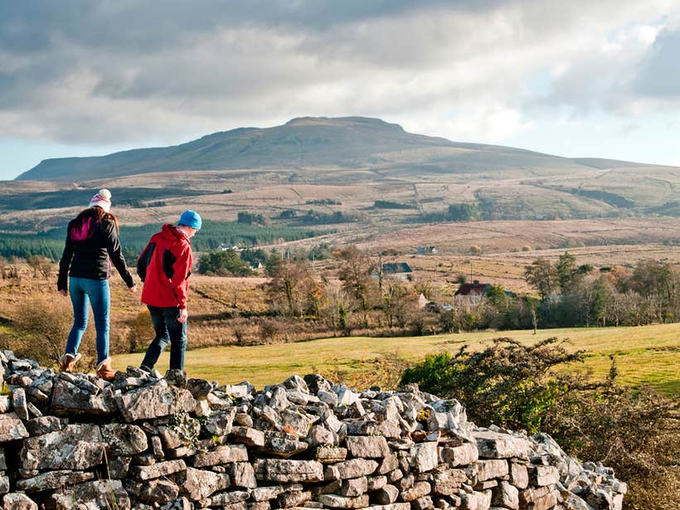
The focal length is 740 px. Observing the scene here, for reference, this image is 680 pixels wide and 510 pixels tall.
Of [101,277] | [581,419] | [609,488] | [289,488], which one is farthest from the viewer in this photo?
[581,419]

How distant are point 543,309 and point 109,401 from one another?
65.7 metres

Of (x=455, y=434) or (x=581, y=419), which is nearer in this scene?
(x=455, y=434)

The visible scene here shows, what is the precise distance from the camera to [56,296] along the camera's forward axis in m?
49.0

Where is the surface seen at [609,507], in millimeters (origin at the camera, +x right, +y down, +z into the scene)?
(4201, 3950, 11669)

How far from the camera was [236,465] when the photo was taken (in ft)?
27.1

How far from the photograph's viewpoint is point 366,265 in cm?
7223

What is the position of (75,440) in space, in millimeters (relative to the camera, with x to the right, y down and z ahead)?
(-2663, 1867, 7436)

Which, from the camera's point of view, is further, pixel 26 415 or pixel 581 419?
pixel 581 419

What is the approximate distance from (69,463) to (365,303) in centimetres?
5932

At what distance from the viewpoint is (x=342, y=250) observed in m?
76.1

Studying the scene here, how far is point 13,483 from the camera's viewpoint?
7152 mm

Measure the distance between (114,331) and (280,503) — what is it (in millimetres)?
37504

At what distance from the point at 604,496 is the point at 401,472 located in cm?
418

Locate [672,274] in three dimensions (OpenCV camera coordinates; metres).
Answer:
(32.13, 1.93, 72.39)

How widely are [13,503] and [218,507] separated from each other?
214 cm

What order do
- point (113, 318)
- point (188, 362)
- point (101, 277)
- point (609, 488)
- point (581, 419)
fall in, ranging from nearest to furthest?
point (101, 277) < point (609, 488) < point (581, 419) < point (188, 362) < point (113, 318)

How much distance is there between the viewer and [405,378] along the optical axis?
61.3ft

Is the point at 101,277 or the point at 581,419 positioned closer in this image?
the point at 101,277

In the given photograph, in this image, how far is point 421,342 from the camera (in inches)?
1958

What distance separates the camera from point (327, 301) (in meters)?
66.6

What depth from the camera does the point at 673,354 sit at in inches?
1455

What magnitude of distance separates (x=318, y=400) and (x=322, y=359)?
2904 cm
